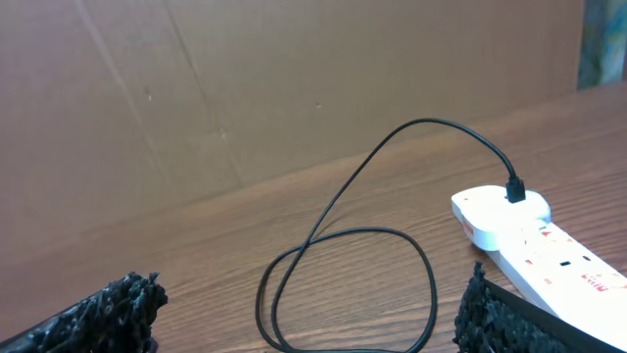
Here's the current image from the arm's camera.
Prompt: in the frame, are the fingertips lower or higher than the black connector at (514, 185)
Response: Lower

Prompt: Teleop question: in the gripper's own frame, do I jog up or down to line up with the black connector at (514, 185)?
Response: Down

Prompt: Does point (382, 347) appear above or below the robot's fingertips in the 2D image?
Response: Below

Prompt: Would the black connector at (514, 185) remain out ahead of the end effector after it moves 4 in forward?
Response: Yep

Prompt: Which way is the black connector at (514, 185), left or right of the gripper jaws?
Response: Right

